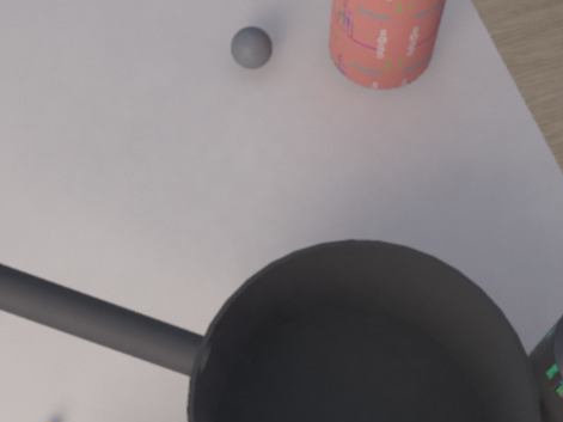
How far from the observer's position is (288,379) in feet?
1.712

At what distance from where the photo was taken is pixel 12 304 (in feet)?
1.418

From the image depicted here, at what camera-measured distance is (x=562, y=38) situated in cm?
136.8

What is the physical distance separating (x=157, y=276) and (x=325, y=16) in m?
0.231

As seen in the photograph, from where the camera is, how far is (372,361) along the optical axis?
0.526 metres

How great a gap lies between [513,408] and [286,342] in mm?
141

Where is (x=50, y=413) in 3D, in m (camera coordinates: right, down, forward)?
(-0.134, 0.117, 0.518)

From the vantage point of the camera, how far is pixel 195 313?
544mm

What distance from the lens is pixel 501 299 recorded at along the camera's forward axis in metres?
0.547

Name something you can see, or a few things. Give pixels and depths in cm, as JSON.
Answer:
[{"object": "ball", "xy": [251, 47], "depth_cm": 59.7}]

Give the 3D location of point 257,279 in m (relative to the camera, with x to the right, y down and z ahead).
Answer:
(-0.012, 0.035, 0.453)

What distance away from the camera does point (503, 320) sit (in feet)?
1.449

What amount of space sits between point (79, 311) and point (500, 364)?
21.9 cm

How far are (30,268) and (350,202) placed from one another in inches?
8.16

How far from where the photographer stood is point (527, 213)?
0.573 m
